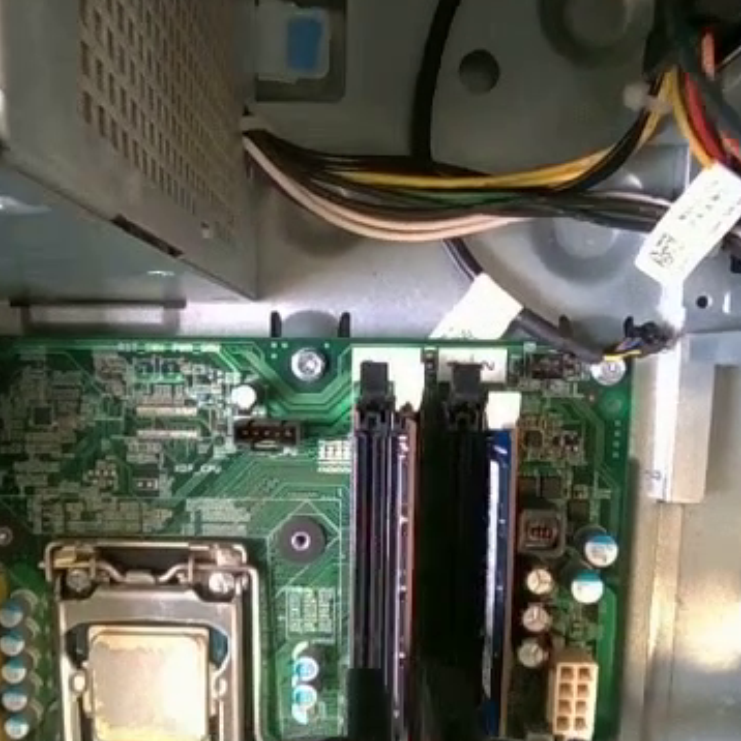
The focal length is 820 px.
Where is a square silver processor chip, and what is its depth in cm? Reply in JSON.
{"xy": [145, 667], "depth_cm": 20.5}
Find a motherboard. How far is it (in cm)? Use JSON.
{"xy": [3, 574], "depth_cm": 20.7}
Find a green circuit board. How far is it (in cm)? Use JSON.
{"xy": [85, 437], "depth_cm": 20.1}
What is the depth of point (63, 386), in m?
0.200
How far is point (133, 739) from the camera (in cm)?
20.8
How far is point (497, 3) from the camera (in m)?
0.194
